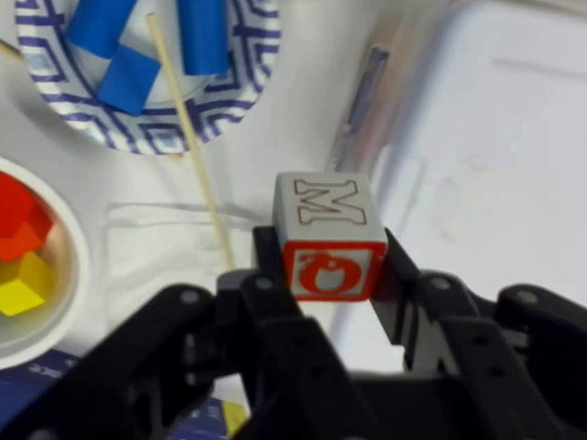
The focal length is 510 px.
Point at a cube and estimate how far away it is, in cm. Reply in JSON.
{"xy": [326, 220], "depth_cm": 14.9}
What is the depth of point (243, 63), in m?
0.316
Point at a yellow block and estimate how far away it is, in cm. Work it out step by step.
Position in the image: (19, 280)
Endpoints: (12, 261), (24, 311)
Apparent span = √((24 − 12)² + (311 − 261)²) = 51 px
Real span ≈ 3.6 cm
Distance = focal length × real span ÷ apparent span = 510 × 3.6 ÷ 51 = 36.0 cm
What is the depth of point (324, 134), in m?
0.362
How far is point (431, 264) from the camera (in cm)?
26.8
